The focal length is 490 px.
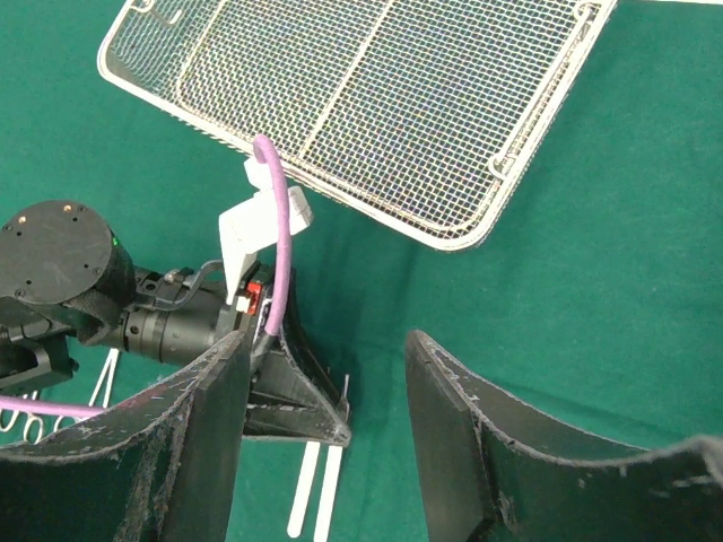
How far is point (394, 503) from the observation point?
1.121 ft

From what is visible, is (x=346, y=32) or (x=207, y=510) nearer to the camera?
(x=207, y=510)

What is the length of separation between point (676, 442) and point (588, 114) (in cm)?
22.7

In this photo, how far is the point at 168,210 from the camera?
0.431 metres

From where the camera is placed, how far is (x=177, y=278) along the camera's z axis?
308 millimetres

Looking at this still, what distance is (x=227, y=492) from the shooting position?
11.6cm

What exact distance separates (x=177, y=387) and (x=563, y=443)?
2.78 inches

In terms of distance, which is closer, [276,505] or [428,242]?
[428,242]

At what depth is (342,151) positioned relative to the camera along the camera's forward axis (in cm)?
39.9

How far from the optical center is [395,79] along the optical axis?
400 mm

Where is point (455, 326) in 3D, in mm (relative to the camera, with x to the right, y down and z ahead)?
(67, 40, 354)

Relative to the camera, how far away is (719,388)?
1.012 ft

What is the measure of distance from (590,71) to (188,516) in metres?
0.392

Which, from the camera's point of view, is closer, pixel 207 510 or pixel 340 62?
pixel 207 510

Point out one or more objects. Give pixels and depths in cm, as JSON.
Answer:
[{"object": "tweezers", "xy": [327, 497], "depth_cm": 35.3}, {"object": "tray", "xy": [369, 102], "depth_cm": 40.3}]

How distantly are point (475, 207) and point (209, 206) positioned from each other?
0.224m

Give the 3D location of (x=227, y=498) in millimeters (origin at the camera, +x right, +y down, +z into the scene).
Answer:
(-32, 55, 116)

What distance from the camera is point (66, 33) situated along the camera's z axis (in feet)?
1.651
